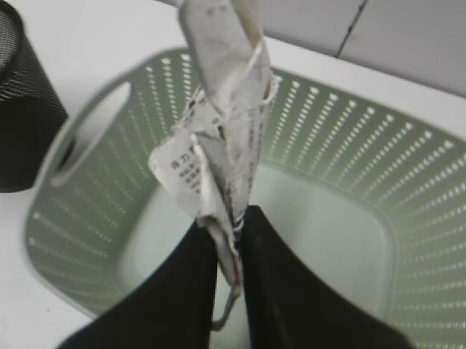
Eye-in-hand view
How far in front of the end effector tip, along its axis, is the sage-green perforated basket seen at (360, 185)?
The sage-green perforated basket seen at (360, 185): 11.9 centimetres.
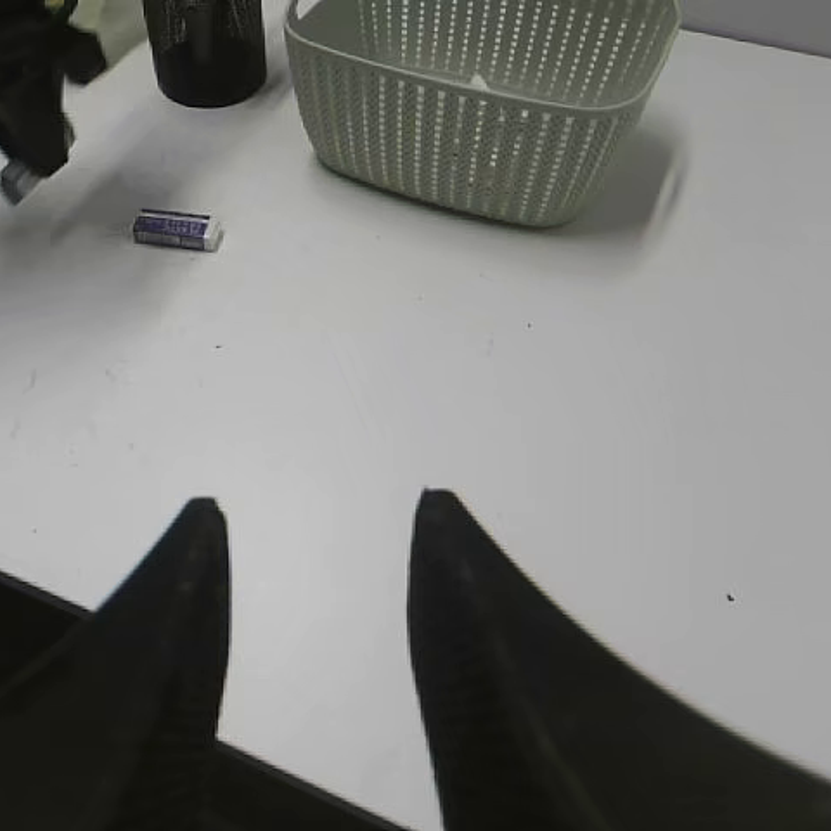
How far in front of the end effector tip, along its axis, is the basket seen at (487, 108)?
The basket seen at (487, 108): 34.8 centimetres.
